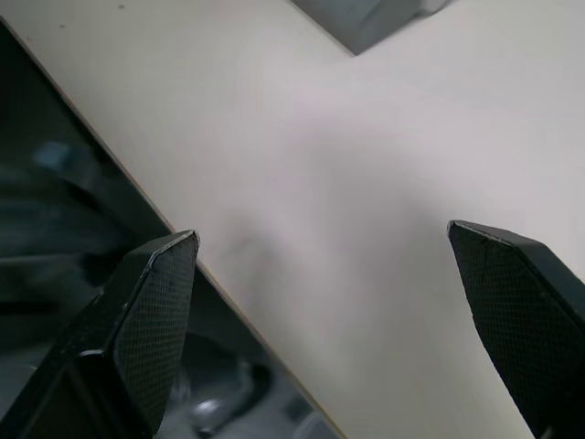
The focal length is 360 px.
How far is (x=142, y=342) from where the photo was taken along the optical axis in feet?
0.209

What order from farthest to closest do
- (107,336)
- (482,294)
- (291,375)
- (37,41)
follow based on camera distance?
1. (37,41)
2. (291,375)
3. (482,294)
4. (107,336)

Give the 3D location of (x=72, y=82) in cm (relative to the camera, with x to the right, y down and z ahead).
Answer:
(-12.1, -7.6, 20.0)

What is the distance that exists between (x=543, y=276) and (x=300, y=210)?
0.111 m

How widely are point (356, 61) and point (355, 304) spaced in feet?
0.455

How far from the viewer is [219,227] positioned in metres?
0.164

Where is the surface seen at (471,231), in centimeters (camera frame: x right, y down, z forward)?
(4.5, 0.3, 8.8)

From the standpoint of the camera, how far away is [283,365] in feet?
0.476

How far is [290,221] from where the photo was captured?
0.541ft

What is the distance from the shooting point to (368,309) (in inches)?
5.79

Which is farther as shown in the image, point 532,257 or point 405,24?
point 405,24

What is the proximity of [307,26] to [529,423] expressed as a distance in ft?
0.723

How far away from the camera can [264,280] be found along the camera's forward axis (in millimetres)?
154

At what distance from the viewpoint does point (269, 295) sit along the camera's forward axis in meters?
0.152

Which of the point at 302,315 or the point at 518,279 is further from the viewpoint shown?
the point at 302,315

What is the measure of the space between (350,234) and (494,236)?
84mm

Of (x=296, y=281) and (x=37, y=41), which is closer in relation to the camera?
(x=296, y=281)

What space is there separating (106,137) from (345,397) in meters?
0.167

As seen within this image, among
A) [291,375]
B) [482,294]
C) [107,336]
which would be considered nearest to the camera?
[107,336]

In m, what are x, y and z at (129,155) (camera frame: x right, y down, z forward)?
(-0.080, -0.032, 0.181)

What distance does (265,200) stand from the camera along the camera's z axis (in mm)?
169

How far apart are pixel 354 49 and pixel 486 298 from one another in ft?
0.548

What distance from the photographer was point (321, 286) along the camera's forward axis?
0.153 metres
